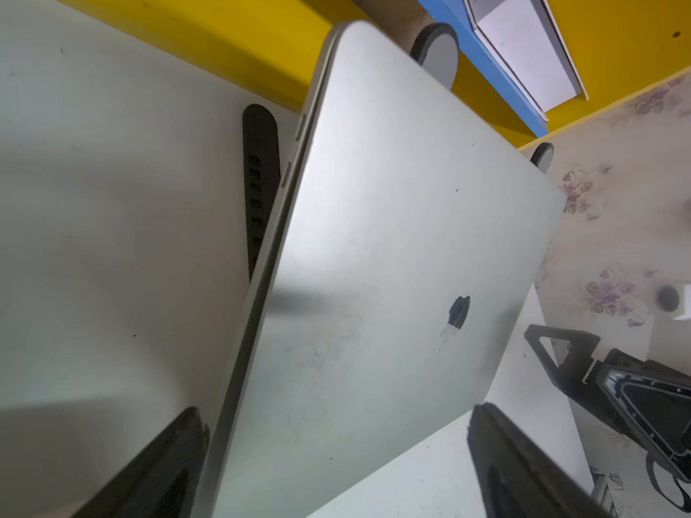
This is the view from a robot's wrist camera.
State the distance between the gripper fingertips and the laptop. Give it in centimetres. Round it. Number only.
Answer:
9
